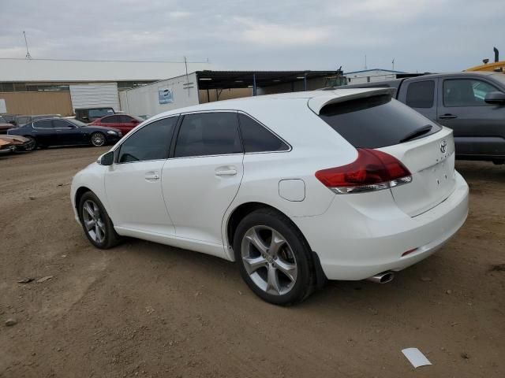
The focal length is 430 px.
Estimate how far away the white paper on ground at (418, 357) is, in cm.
264.8
